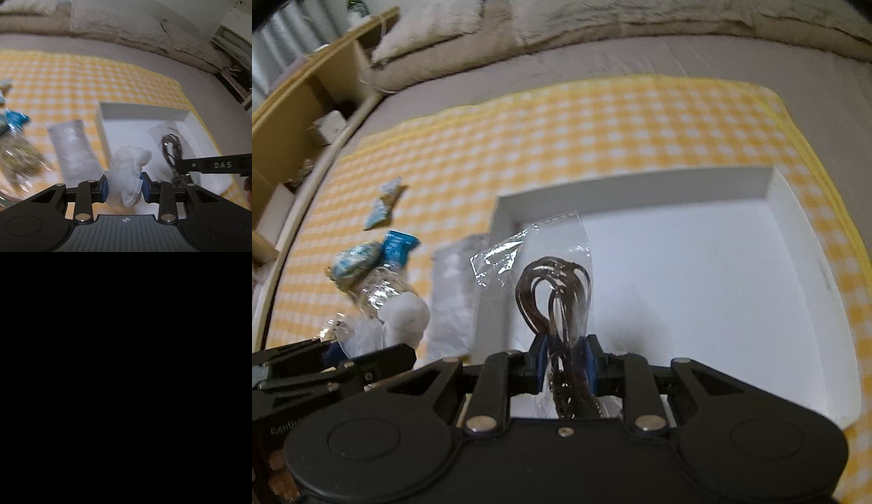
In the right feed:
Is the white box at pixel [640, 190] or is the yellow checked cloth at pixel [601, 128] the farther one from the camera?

The farther one is the yellow checked cloth.

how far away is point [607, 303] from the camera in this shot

Approximately 269 mm.

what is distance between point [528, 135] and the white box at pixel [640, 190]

That's roughly 241 mm.

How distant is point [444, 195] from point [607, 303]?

Close to 306 mm.

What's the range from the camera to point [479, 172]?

Around 414 mm.

